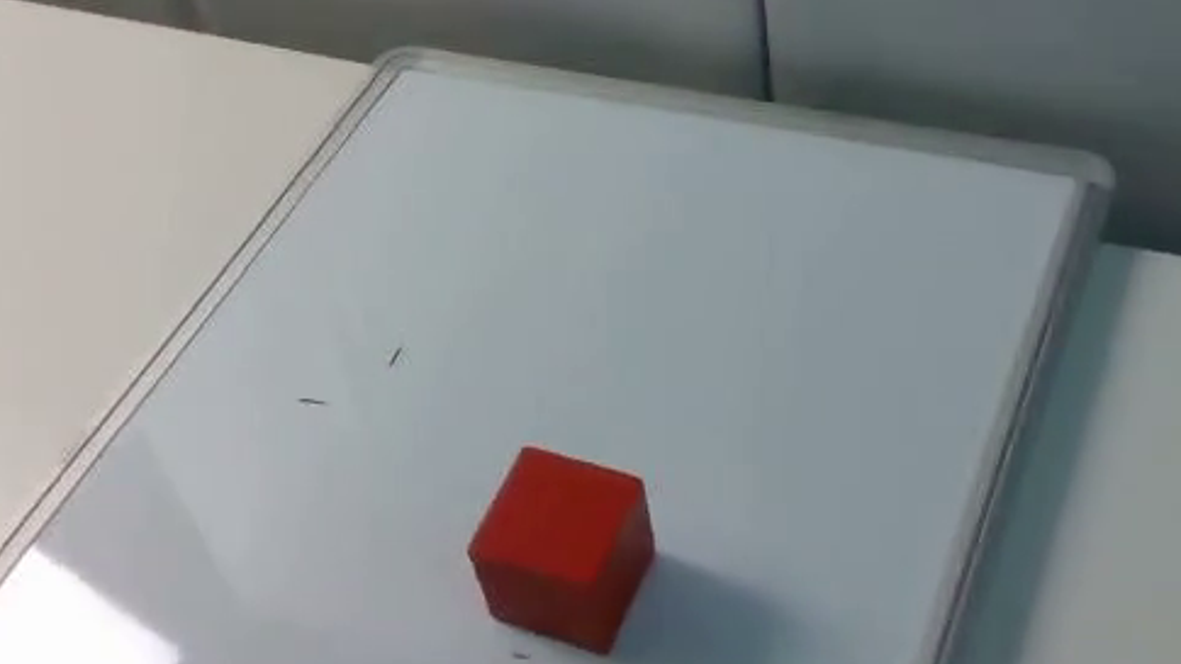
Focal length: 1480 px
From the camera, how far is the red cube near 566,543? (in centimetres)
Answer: 52.6
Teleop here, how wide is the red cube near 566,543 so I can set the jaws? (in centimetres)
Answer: 6.6
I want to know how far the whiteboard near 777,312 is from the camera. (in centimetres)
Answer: 65.3
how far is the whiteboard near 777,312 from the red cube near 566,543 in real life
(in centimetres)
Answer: 18.0
